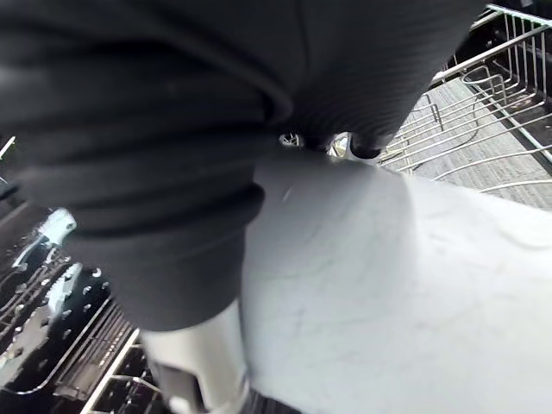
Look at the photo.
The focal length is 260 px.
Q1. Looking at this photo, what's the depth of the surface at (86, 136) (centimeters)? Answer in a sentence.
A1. From the lens, the surface at (86, 136) is about 4.5 centimeters away.

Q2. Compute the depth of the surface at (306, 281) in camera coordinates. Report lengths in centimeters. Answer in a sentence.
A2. In camera coordinates, the surface at (306, 281) has a depth of 8.0 centimeters.

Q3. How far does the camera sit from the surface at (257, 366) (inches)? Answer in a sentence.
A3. The surface at (257, 366) sits 3.2 inches from the camera.

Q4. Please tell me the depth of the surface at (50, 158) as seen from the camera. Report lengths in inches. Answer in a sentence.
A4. Along the camera's viewing axis, the surface at (50, 158) is 1.9 inches out.

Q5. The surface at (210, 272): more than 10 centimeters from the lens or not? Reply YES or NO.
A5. NO

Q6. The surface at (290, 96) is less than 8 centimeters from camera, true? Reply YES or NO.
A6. YES

